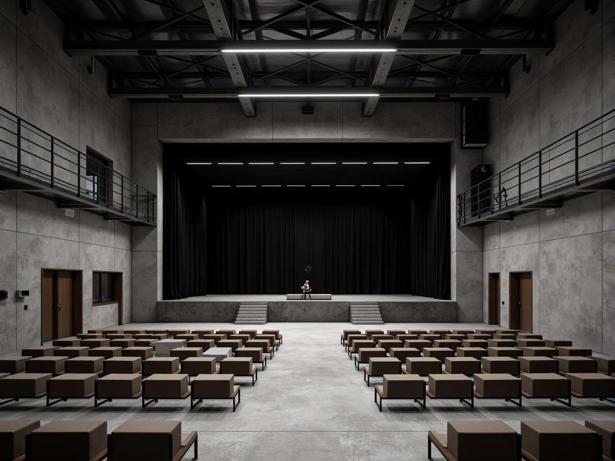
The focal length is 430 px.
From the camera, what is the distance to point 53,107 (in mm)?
13870

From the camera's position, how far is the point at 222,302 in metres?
19.8

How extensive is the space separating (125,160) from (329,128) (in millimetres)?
9179

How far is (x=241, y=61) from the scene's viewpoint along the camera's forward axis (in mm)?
15256

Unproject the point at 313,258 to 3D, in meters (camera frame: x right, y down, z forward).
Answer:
(0.42, 1.87, 29.03)

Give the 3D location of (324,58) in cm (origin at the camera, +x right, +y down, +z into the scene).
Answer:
(66, -676, 1711)

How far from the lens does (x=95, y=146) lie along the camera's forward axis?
16.5 metres

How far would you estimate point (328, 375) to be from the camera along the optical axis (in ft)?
30.3

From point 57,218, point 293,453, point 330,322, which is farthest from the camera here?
point 330,322

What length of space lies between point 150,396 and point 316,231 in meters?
22.8

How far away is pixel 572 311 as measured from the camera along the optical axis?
1275 cm

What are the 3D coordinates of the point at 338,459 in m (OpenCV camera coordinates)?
(0.36, 2.59, 4.91)

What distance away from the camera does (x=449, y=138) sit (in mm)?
19832

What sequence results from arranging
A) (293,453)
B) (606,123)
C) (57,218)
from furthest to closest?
(57,218) > (606,123) > (293,453)

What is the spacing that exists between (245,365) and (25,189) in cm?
782

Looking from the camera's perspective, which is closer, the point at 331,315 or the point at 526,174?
the point at 526,174

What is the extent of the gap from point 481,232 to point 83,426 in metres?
18.4

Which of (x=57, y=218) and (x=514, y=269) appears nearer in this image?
(x=57, y=218)

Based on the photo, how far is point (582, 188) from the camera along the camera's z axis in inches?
422

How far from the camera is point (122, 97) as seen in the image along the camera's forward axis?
18.7m

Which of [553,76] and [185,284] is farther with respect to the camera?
[185,284]

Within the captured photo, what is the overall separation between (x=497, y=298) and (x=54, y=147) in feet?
58.3

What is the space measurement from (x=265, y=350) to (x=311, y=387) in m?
2.72
